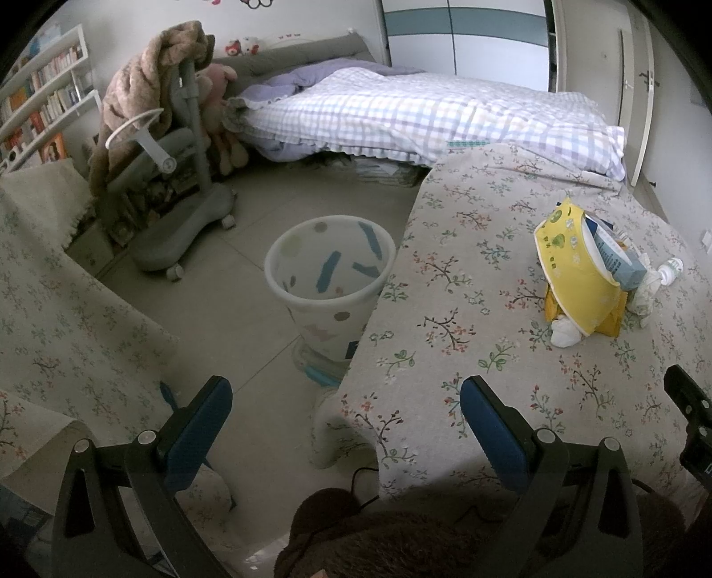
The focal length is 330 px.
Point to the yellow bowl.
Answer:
[574,276]

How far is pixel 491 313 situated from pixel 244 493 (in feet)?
1.805

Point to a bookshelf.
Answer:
(40, 98)

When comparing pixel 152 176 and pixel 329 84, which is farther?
pixel 329 84

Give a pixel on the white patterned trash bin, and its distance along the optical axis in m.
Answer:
[329,276], 0.523 m

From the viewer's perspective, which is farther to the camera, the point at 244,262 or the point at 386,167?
the point at 386,167

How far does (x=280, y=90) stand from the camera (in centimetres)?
103.5

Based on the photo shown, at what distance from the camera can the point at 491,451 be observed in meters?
0.068

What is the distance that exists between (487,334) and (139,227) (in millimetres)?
1628

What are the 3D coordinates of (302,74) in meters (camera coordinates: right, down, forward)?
(-0.255, -1.263, 1.137)

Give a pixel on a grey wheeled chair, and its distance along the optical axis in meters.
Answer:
(188, 224), 0.951 meters

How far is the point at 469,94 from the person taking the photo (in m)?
0.616

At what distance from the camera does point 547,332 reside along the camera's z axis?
229 millimetres

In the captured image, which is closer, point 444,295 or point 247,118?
point 444,295

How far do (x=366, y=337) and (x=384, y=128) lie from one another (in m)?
0.671

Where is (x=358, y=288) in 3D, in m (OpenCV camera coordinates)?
(0.019, -0.024, 0.523)

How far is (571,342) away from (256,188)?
4.598 ft

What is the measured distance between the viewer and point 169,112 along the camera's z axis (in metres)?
0.653

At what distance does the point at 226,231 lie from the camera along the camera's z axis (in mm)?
1039

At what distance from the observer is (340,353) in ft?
1.464

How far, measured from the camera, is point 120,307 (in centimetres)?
41.4
